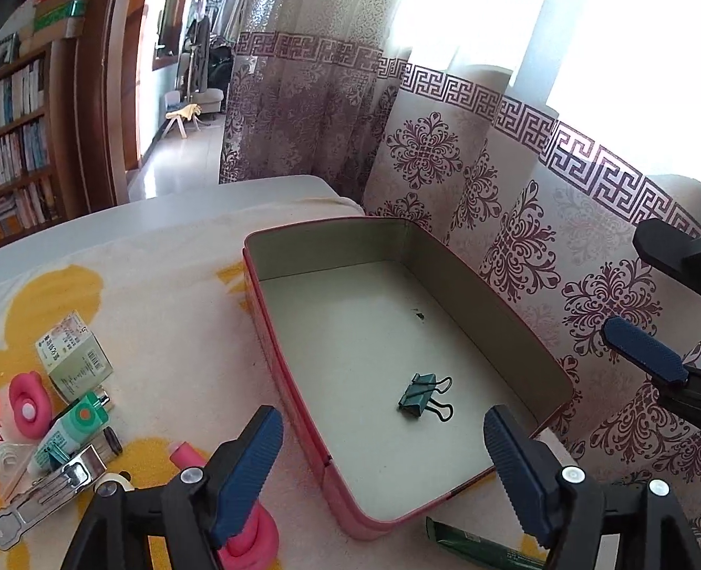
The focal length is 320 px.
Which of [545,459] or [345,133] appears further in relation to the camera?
[345,133]

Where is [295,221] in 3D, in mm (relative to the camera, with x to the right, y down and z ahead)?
(-71, -83, 409)

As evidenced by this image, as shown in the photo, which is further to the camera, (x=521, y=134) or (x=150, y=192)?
(x=150, y=192)

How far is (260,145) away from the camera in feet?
1.76

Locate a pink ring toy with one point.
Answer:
(29,408)

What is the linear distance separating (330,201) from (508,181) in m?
0.25

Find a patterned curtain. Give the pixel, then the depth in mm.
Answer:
(483, 226), 403 mm

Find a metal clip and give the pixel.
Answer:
(42, 495)

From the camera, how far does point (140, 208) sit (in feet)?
1.36

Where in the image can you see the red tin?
(294, 374)

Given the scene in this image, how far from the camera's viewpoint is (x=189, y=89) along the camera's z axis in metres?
2.82

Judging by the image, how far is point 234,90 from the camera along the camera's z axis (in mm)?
504

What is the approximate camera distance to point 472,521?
15.5cm

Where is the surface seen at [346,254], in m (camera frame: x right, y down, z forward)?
(-0.005, -0.032, 0.338)

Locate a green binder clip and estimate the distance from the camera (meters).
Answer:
(423,397), 0.217 meters

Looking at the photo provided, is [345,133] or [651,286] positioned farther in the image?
[345,133]

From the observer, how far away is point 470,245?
42.9cm

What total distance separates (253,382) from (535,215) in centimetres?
29.0

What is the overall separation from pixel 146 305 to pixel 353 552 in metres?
0.27

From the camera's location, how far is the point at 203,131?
2.97m

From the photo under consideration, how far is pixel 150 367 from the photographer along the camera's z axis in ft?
0.71

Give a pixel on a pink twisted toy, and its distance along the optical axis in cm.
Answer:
(249, 537), 12.5 cm

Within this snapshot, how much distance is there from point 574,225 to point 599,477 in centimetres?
24.5
